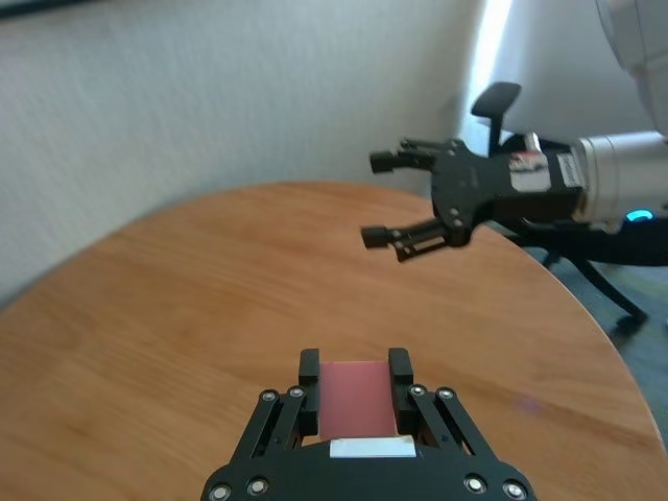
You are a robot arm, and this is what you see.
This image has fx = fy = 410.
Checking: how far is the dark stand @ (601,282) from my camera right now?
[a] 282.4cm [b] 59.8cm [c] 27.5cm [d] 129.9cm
d
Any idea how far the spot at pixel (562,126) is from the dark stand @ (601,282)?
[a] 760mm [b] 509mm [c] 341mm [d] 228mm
b
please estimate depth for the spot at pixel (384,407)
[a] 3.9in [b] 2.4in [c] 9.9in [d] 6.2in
d
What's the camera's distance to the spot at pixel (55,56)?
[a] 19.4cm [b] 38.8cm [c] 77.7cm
b
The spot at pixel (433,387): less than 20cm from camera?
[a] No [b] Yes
a
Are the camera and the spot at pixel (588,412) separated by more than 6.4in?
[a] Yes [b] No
a
